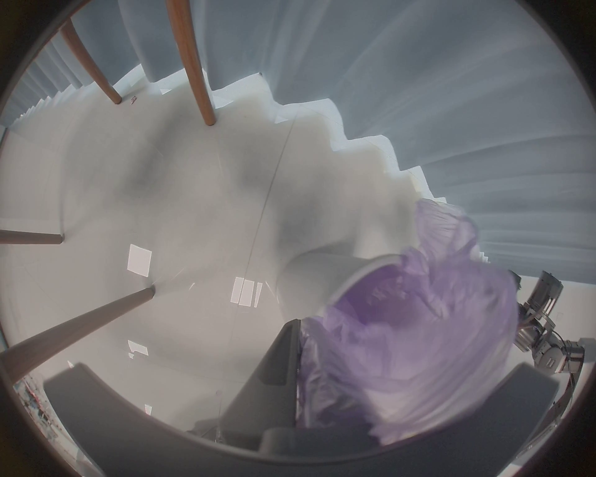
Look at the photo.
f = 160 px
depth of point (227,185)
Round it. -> ~30 centimeters
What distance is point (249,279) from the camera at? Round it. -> ~32 centimeters
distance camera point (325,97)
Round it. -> ~32 centimeters
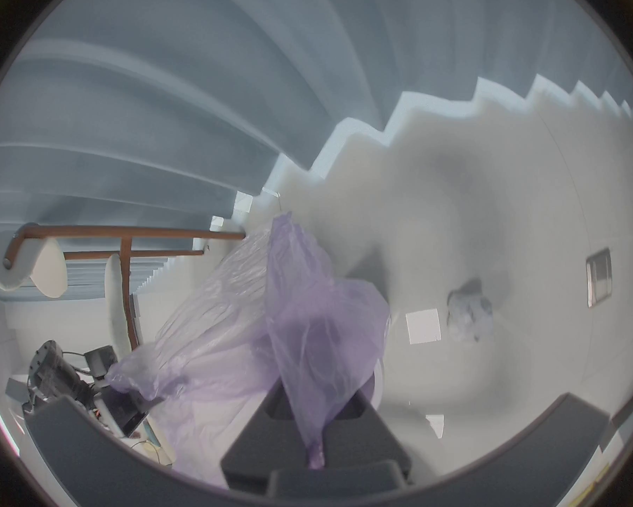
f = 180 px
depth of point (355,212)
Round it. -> ~40 centimeters
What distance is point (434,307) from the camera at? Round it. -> ~31 centimeters
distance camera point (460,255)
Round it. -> ~29 centimeters
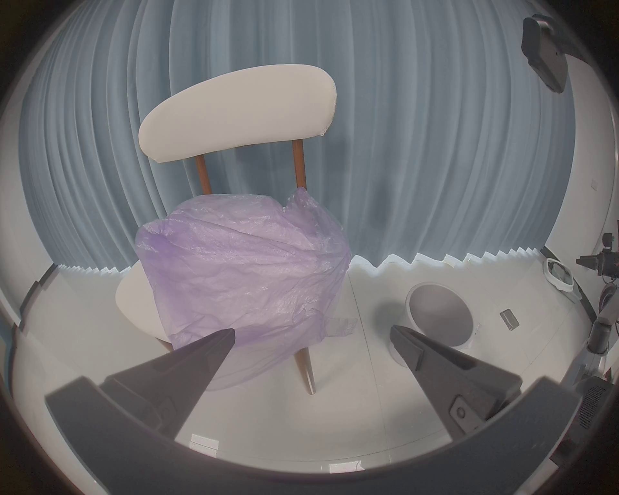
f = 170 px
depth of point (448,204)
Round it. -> ~63 centimeters
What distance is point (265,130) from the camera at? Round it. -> ~34 centimeters
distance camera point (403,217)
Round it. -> ~70 centimeters
